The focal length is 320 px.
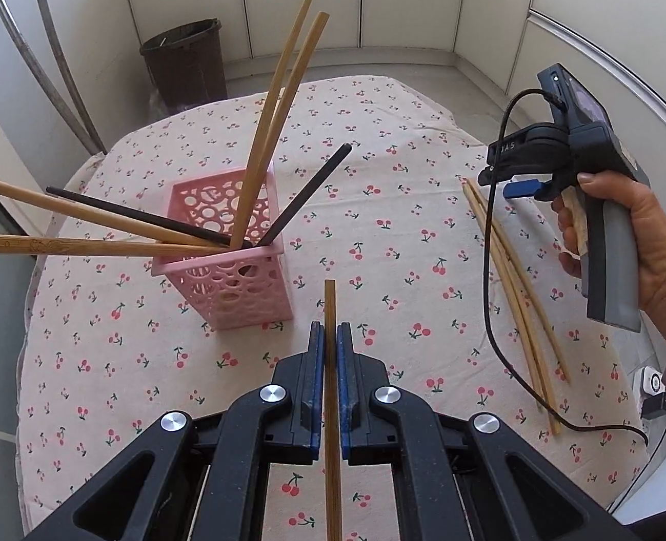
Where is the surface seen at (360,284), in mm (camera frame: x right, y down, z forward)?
(23, 11, 264)

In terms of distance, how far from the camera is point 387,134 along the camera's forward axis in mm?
359

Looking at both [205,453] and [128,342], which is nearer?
[205,453]

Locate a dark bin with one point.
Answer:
[186,64]

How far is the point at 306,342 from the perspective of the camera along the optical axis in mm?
238

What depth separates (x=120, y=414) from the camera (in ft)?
0.66

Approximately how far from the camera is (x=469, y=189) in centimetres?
32.0

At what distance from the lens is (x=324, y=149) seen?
0.34 meters

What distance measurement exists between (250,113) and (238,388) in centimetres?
35.7

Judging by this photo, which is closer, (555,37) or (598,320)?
(598,320)

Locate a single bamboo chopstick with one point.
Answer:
(330,300)

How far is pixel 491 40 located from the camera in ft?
2.48

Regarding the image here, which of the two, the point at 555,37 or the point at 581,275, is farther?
the point at 555,37

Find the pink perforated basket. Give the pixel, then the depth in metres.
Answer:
(229, 279), 0.178 metres

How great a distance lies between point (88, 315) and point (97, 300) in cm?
1.8

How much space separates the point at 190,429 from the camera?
0.214 feet

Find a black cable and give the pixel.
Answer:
[486,297]

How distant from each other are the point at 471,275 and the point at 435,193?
0.337ft

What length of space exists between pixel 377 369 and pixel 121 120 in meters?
0.98

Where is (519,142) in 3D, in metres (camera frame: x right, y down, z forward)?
(0.142, -0.096, 0.195)

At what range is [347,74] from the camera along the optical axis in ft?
3.28
